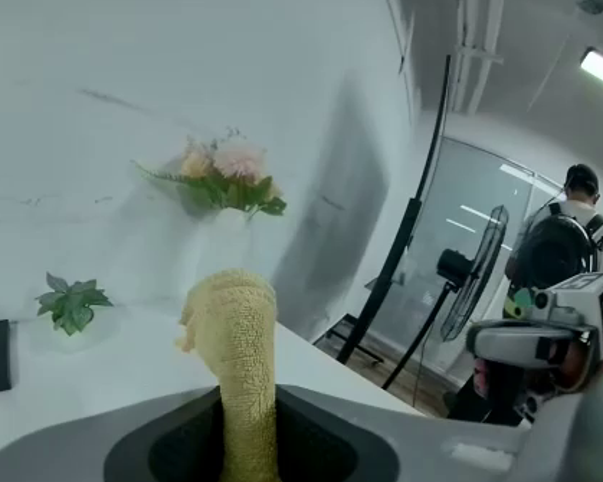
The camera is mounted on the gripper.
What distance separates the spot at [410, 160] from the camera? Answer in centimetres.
242.7 centimetres
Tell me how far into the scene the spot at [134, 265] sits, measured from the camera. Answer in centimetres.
27.8 centimetres
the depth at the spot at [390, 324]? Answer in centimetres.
239.6 centimetres
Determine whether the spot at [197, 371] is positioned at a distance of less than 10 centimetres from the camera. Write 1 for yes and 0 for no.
0
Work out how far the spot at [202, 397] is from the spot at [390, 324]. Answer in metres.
2.715 metres
